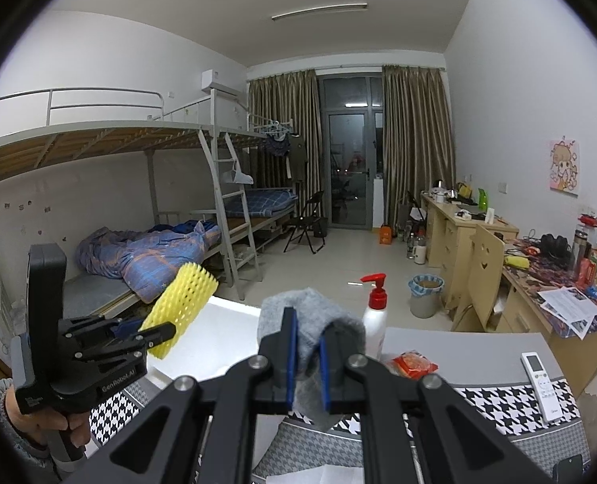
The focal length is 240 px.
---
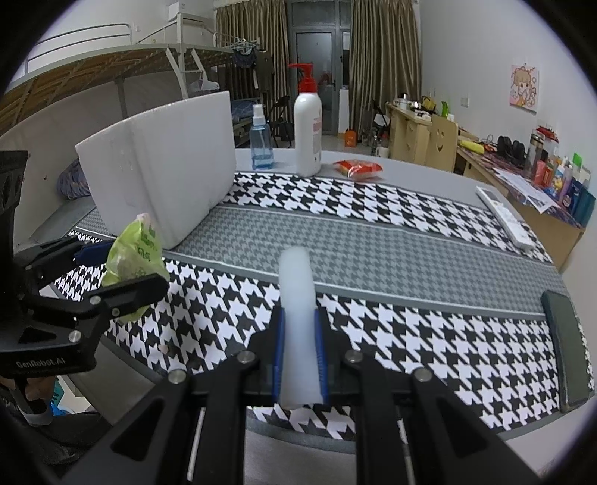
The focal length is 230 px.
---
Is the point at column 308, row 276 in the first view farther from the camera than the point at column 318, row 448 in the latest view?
yes
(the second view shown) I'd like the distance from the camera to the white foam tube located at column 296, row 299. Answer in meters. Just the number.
0.13
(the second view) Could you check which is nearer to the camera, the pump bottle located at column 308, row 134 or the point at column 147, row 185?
point at column 147, row 185
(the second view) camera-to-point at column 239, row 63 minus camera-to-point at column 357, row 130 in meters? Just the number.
-1.13
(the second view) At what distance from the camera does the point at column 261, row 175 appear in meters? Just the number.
0.39
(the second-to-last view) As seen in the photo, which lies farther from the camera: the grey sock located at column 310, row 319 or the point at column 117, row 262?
point at column 117, row 262
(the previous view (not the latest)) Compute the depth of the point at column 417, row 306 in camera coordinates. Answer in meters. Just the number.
1.63
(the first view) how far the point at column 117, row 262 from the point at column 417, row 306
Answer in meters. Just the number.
2.19
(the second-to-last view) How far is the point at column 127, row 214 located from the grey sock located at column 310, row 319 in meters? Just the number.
2.62
